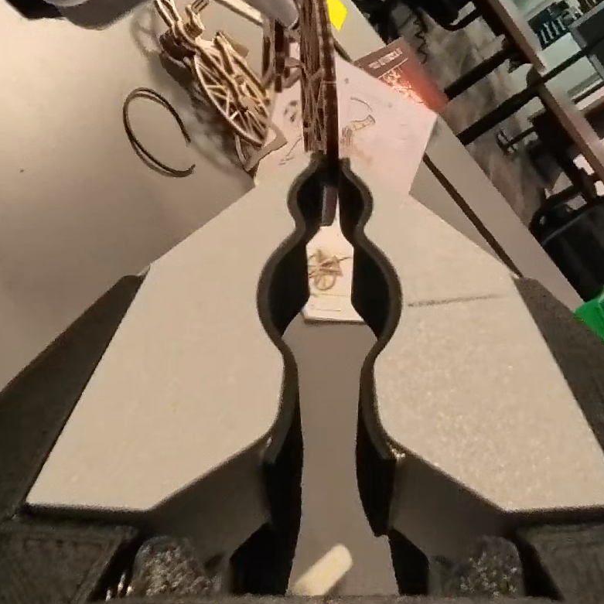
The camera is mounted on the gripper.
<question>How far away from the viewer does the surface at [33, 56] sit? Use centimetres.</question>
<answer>The depth is 26.2 cm.</answer>
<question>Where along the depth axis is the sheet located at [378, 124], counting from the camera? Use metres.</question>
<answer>Depth: 0.412 m.</answer>
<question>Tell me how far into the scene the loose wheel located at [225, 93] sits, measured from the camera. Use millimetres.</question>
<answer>Approximately 340 mm.</answer>
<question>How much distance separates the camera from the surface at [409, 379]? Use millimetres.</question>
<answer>The camera is 81 mm from the surface at [409, 379].</answer>
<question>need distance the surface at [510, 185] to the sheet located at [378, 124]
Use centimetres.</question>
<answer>approx 391.3 cm</answer>
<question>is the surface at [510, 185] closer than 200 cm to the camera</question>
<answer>no</answer>
